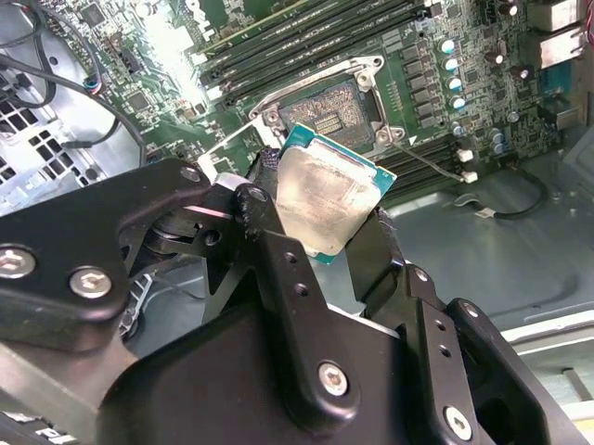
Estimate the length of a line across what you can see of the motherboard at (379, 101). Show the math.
True size ≈ 32.8 cm
Edge pixels: (109, 101), (578, 101)
Size in pixels = 578 - 109 = 469 px
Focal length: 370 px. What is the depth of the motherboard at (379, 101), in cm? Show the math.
Depth = focal length * true size / size in pixels = 370 * 32.8 / 469 = 25.9 cm
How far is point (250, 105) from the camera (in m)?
0.27
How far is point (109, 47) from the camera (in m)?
0.25
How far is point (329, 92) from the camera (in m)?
0.26
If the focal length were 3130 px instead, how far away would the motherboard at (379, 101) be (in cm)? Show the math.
Depth = focal length * true size / size in pixels = 3130 * 32.8 / 469 = 218.9 cm
